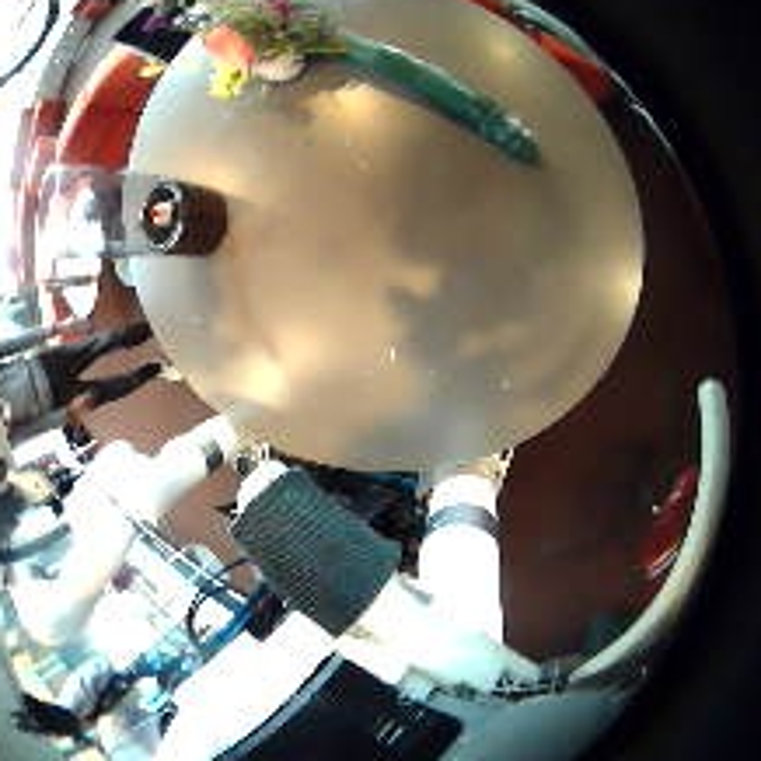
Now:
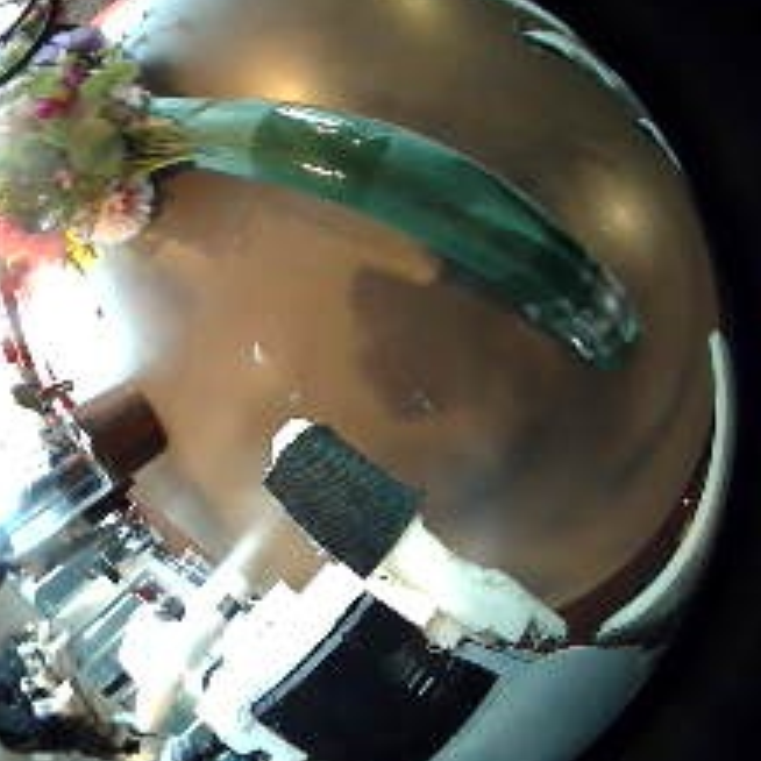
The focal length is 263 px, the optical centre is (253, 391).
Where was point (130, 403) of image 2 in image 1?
[212, 193]
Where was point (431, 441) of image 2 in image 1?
[443, 188]
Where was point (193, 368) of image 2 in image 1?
[290, 158]
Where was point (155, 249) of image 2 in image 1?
[289, 93]
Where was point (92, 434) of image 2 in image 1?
[183, 190]
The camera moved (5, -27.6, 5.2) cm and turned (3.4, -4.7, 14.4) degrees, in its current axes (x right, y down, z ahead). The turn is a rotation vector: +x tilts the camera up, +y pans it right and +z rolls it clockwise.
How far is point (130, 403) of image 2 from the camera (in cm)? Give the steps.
In image 1: (212, 193)
Lens distortion: too large to triangulate
Estimated depth ≈ 31.4 cm
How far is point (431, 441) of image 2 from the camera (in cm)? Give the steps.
In image 1: (443, 188)
Lens distortion: too large to triangulate
Estimated depth ≈ 13.8 cm
